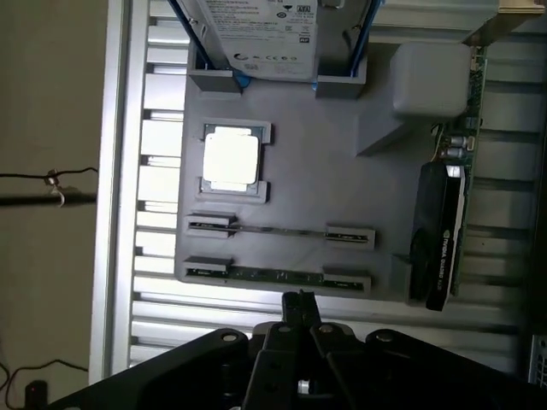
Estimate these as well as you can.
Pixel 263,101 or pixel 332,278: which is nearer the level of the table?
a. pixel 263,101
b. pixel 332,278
a.

